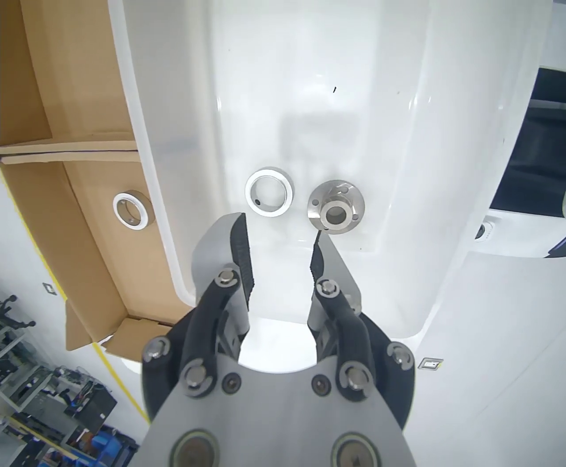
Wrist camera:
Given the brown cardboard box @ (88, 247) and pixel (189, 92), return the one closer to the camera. Pixel (189, 92)
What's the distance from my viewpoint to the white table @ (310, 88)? 17.5 centimeters
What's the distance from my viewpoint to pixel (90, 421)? 239.8 centimeters
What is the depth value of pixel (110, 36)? 18.0 centimeters
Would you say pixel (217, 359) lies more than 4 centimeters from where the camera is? Yes
